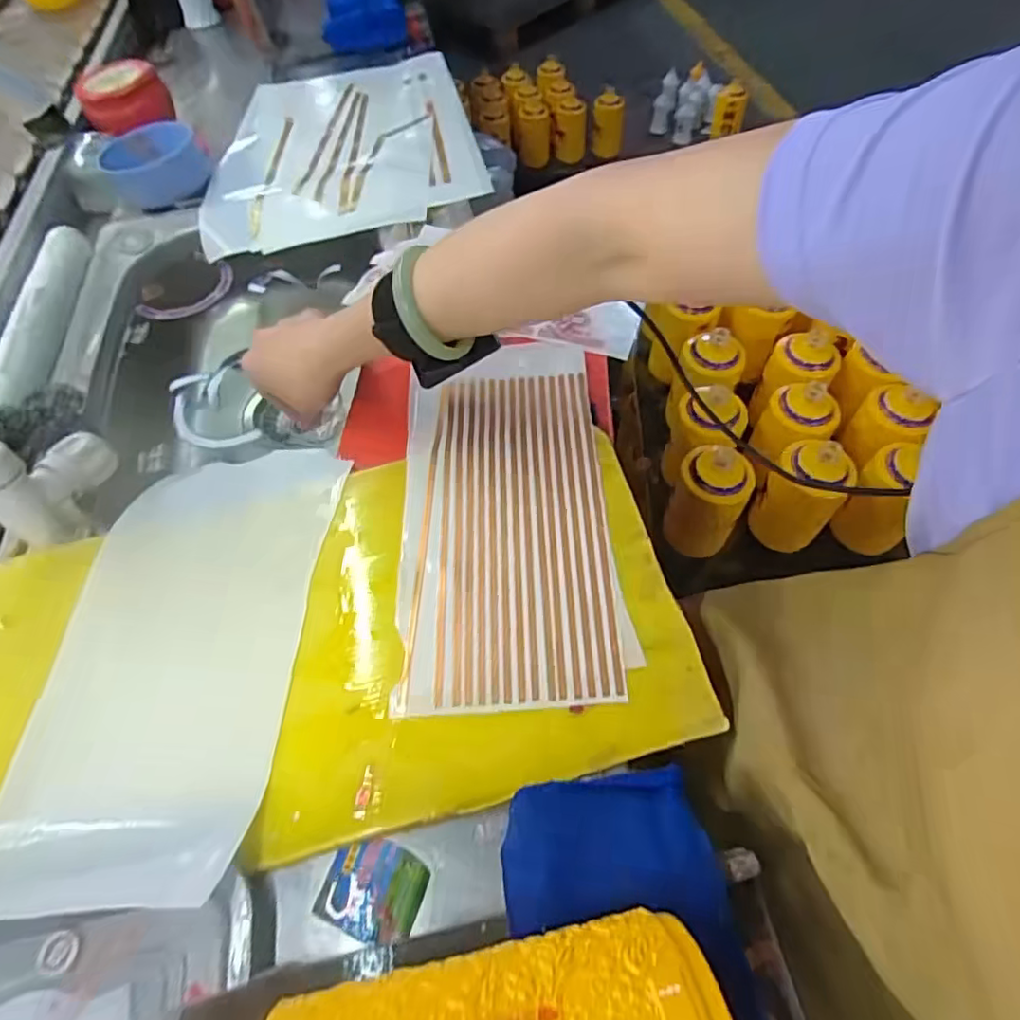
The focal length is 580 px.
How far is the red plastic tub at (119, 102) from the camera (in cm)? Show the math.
Endpoints: (80, 110), (167, 86)
Real span ≈ 11.7 cm
Span in the image = √((167 - 80)² + (110 - 86)²) = 90 px
Distance = focal length × real span / span in the image = 580 × 11.7 / 90 = 75.4 cm
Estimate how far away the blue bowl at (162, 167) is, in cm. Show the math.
Endpoints: (107, 185), (205, 151)
Real span ≈ 12.2 cm
Span in the image = √((205 - 107)² + (185 - 151)²) = 104 px
Distance = focal length × real span / span in the image = 580 × 12.2 / 104 = 68.0 cm
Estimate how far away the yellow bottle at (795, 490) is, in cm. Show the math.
Endpoints: (840, 444), (760, 545)
Real span ≈ 16.5 cm
Span in the image = √((840 - 760)² + (545 - 444)²) = 129 px
Distance = focal length × real span / span in the image = 580 × 16.5 / 129 = 74.2 cm
